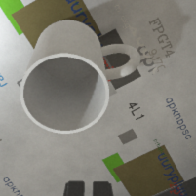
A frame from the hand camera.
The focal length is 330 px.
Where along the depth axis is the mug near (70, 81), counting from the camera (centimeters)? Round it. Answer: Approximately 40 centimeters.
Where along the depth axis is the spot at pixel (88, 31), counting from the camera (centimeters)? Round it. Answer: Approximately 36 centimeters.
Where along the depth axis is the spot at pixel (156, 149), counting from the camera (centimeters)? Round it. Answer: Approximately 46 centimeters.
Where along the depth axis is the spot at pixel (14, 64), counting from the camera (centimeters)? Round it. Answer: Approximately 39 centimeters.
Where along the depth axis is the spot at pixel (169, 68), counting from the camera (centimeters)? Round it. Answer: Approximately 41 centimeters.
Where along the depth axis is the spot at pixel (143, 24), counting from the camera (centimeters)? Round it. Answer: Approximately 38 centimeters.
